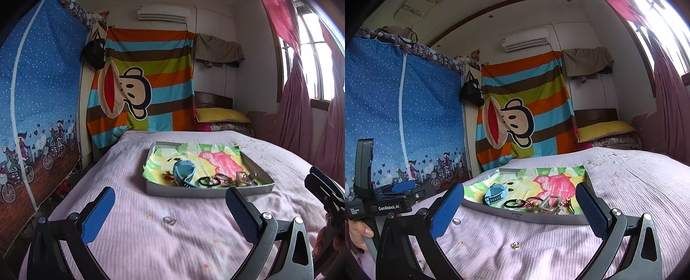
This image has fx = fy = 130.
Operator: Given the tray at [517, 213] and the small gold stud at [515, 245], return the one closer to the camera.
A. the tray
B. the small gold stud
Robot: B.
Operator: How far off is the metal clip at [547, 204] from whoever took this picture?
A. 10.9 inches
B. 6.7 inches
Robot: A.
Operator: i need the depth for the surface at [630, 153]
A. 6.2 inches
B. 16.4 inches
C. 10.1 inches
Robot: B.
